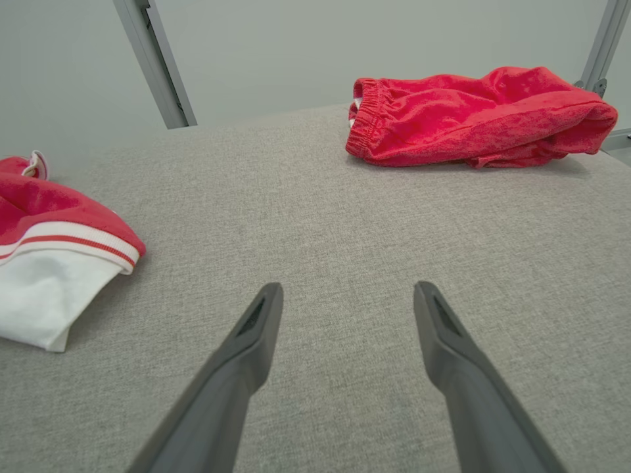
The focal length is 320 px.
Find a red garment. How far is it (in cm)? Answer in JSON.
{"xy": [509, 119], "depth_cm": 23.6}
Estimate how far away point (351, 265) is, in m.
0.187
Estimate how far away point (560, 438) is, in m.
0.118
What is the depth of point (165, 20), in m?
0.563
